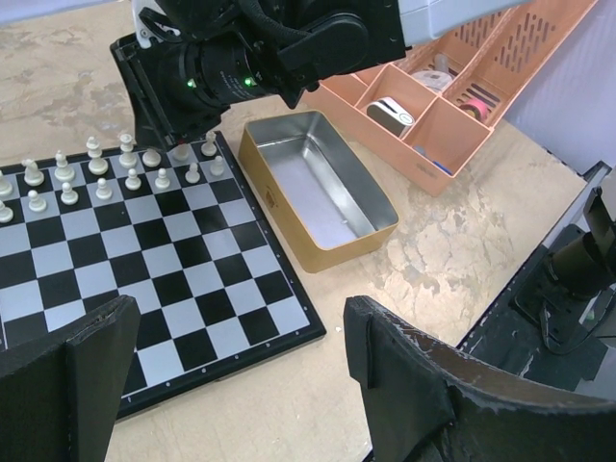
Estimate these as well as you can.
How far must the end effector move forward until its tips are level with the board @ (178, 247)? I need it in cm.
Around 19.1 centimeters

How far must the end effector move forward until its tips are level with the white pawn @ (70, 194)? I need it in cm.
Around 23.0 centimeters

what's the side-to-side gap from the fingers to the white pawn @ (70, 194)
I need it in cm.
19.2 centimeters left

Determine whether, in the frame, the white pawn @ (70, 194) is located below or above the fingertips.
Above

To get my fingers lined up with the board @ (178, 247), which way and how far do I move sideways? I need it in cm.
8.2 centimeters left

